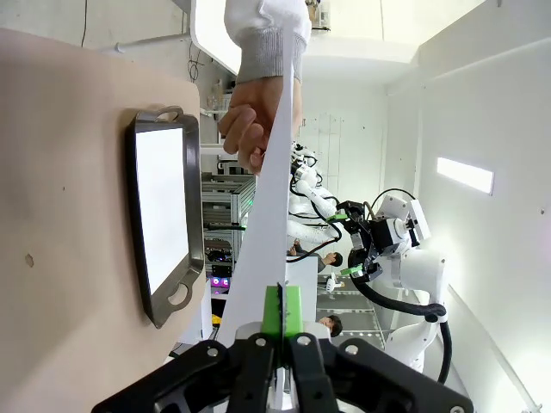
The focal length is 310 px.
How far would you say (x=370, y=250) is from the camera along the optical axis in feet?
1.806

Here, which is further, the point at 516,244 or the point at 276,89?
the point at 516,244

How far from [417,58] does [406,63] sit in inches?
9.45

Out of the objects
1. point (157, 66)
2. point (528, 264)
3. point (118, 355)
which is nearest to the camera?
point (118, 355)

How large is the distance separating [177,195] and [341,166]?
15.374ft

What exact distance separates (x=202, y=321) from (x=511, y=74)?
3015 mm

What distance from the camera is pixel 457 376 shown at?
7.311ft

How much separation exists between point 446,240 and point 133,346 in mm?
3126

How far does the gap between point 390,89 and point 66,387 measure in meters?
5.254

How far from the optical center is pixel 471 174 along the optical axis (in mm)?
2384

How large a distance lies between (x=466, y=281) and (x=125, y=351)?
9.293 ft

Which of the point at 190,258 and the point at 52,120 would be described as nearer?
the point at 52,120

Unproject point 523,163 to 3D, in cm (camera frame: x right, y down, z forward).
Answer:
(174.5, -32.1, 165.1)

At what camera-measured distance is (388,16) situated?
150.51 inches

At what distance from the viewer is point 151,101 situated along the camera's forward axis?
0.518 meters

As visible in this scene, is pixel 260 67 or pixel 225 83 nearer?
pixel 260 67

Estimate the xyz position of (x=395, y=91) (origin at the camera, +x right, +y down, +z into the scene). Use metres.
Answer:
(1.916, -1.840, 4.372)

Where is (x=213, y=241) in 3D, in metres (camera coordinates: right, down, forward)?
(-0.478, 0.261, 2.456)

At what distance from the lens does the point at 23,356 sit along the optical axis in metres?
0.227

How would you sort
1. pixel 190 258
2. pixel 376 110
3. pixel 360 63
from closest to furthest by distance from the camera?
pixel 190 258 → pixel 360 63 → pixel 376 110

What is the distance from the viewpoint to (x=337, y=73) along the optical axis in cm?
441.1

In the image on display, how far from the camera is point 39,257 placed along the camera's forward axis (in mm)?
272

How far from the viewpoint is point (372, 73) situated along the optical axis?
13.943 ft
